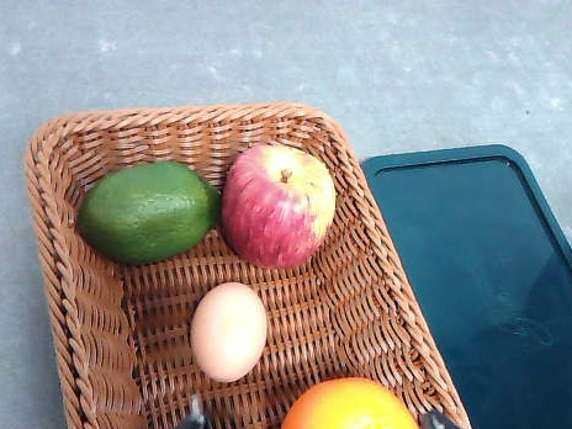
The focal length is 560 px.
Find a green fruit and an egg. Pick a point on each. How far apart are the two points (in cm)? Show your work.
Green fruit: pixel (147, 212), depth ≈ 31.9 cm
Egg: pixel (228, 319), depth ≈ 31.8 cm
Gap across the image ≈ 7.7 cm
Depth gap = 31.9 - 31.8 = 0.1 cm
Straight-line distance = sqrt(gap across the image^2 + depth gap^2) = sqrt(7.7^2 + 0.1^2) = 7.7 cm
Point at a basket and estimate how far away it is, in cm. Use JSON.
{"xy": [344, 311], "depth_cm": 37.1}
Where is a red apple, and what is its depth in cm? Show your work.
Location: (277, 194)
Edges: (274, 266), (283, 145)
Size in the image = sqrt((283 - 274)^2 + (266 - 145)^2) = 121 px
Physical size ≈ 7.5 cm
Depth = focal length * physical size / size in the image = 560 * 7.5 / 121 = 34.7 cm
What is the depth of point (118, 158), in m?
0.356
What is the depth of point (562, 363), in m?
0.419
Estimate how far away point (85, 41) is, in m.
0.440
